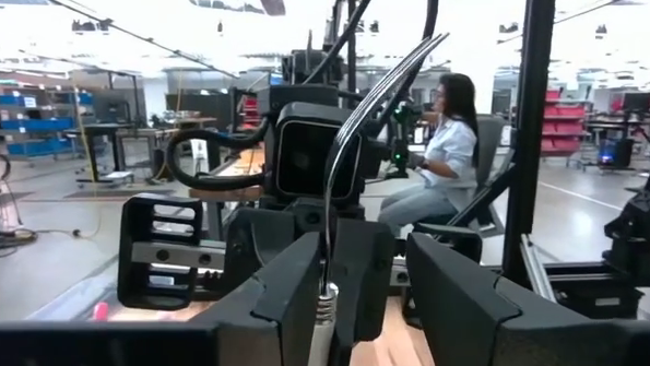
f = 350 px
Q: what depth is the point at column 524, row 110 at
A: 0.57 m
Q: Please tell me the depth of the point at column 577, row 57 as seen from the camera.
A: 5.04 m
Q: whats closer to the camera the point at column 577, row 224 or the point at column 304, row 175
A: the point at column 304, row 175
